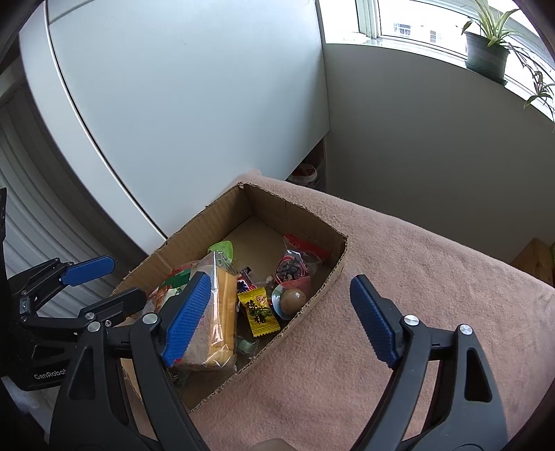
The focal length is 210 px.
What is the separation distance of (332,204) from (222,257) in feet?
0.570

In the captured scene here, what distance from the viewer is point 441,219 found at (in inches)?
24.88

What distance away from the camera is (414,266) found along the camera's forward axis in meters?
0.217

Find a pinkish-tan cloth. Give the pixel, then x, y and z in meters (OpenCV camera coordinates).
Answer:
(434, 278), at (0.188, 0.071, 0.200)

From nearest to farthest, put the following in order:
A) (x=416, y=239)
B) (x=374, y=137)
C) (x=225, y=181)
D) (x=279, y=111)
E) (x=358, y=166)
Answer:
(x=416, y=239), (x=225, y=181), (x=279, y=111), (x=374, y=137), (x=358, y=166)

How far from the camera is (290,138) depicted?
507mm

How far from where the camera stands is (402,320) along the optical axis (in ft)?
0.228

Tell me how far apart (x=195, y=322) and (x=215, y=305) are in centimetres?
8.4

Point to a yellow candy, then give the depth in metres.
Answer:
[259, 312], 0.191 metres

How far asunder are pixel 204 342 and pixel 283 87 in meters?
0.480

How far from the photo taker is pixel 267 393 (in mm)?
158

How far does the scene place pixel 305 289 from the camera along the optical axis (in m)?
0.204

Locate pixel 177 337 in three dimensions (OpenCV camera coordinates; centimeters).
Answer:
(-4.0, 4.7, 6.9)

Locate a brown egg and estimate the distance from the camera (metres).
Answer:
(293, 300), 0.189 metres

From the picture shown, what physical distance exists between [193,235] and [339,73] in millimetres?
599

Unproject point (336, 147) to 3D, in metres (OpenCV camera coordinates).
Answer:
(0.210, -0.260, 0.725)

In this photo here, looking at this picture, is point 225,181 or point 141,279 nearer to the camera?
point 141,279

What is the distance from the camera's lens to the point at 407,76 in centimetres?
39.9

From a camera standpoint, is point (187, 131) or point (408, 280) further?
point (187, 131)

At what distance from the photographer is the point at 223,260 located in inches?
8.11
